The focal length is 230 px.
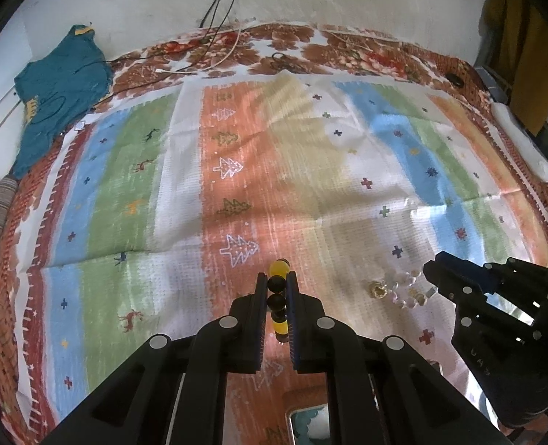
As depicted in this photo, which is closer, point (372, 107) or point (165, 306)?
point (165, 306)

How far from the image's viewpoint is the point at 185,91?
42.5 centimetres

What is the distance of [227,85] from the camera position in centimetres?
43.6

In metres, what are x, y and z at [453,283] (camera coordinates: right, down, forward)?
(0.122, 0.041, 0.113)

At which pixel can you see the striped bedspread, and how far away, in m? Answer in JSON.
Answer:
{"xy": [183, 189], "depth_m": 0.293}

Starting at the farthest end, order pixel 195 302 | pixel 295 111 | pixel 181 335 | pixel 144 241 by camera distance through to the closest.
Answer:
pixel 295 111
pixel 144 241
pixel 195 302
pixel 181 335

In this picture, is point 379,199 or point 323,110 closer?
point 379,199

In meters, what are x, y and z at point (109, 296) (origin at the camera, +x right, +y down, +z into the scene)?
(-0.200, 0.089, 0.209)

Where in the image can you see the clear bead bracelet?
(404, 291)

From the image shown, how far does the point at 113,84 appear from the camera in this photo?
473 mm

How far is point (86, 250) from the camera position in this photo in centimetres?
23.7

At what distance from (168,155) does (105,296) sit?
0.759 feet

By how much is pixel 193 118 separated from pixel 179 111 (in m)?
0.051

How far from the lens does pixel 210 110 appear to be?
38.1 cm

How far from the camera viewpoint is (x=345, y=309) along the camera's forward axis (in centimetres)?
22.3

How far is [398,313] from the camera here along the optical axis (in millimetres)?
216

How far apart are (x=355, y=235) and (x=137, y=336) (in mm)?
283

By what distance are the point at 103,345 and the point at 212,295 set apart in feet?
0.520

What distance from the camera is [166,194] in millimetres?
287

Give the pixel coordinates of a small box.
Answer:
[311,429]
